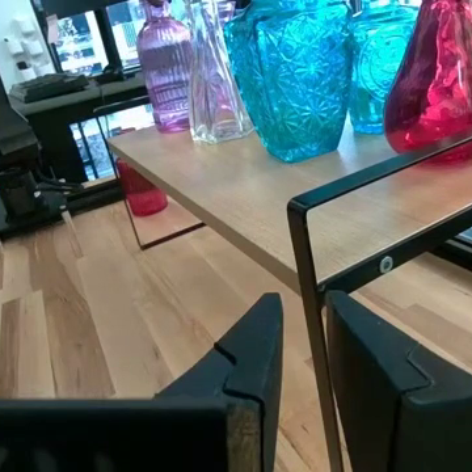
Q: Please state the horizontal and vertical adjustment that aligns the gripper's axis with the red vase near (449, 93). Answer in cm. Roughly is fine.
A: To center the red vase near (449, 93) on the tool axis, the gripper moves 9 cm right and 5 cm up.
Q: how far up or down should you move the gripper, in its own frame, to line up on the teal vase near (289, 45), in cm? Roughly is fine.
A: The gripper's vertical error to the teal vase near (289, 45), expressed in its own frame, is 7 cm up.
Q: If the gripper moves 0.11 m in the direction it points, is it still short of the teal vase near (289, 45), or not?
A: yep
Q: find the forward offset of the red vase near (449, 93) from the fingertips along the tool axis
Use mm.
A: 144 mm.
